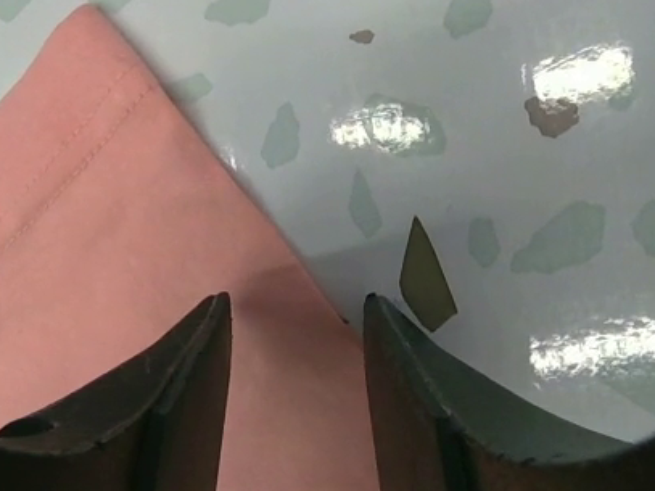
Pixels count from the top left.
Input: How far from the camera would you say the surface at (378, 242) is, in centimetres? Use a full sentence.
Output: Measured from the camera, the surface at (378, 242) is 15.0 cm away.
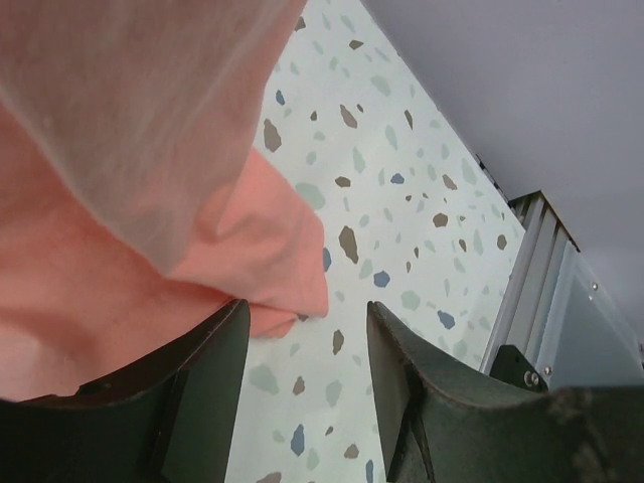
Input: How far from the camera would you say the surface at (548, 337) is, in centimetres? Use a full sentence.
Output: Measured from the camera, the surface at (548, 337) is 39.0 cm away.
